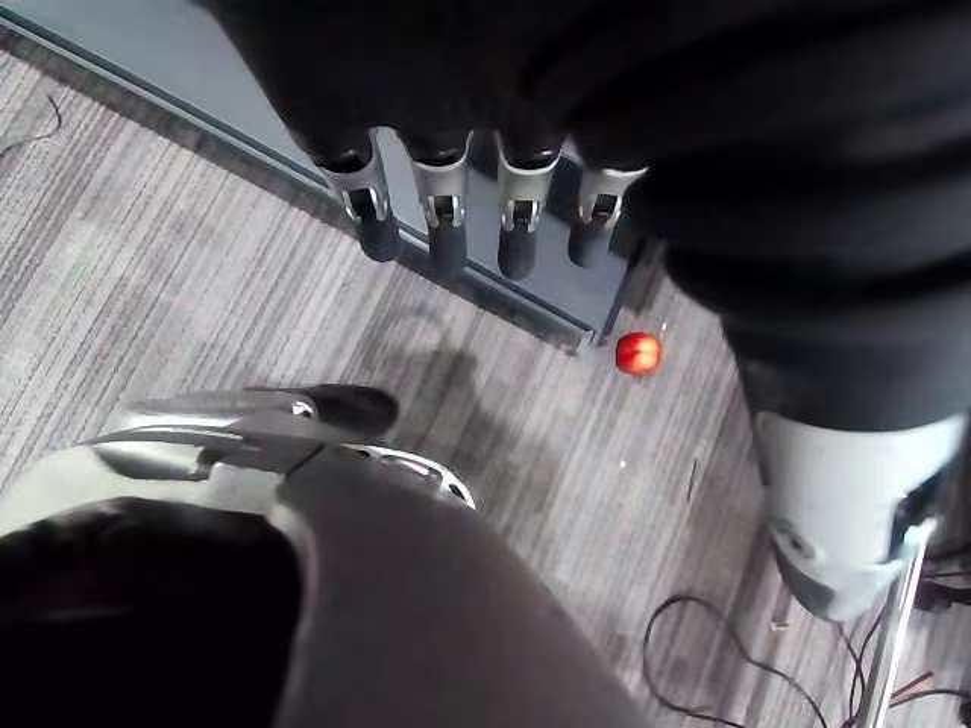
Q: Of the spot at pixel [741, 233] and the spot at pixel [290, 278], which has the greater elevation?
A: The spot at pixel [741, 233] is higher.
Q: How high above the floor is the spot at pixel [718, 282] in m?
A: It's 0.561 metres up.
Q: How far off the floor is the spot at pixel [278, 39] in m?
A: Its height is 0.547 metres.
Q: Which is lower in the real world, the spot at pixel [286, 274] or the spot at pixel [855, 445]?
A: It's the spot at pixel [286, 274].
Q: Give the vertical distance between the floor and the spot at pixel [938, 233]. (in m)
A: It's 0.584 metres up.
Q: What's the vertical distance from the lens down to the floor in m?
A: The camera is at 0.619 metres.
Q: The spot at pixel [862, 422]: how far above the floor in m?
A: It's 0.564 metres up.
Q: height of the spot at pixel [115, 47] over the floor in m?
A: It's 0.139 metres up.
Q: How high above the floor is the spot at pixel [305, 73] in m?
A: It's 0.541 metres up.
